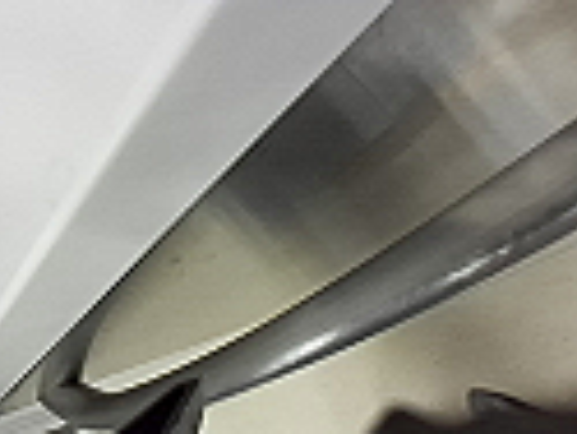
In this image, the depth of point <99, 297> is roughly 7in.
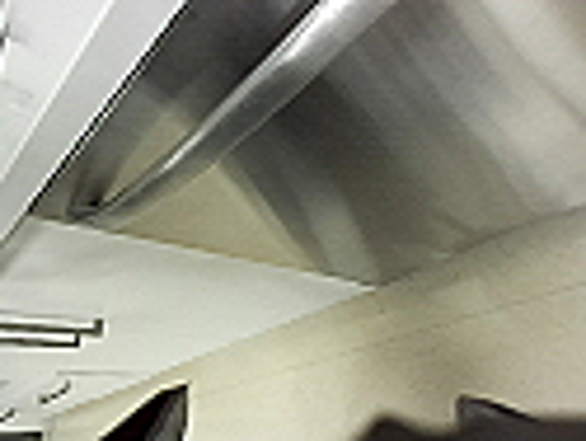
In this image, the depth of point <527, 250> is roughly 34in.
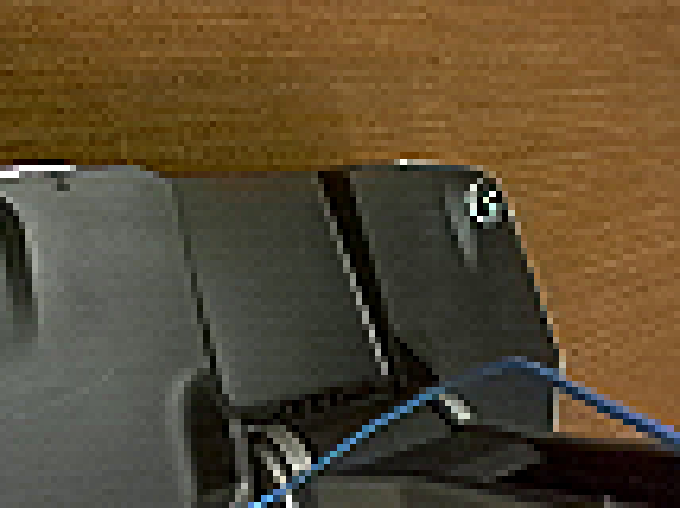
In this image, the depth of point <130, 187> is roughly 20in.
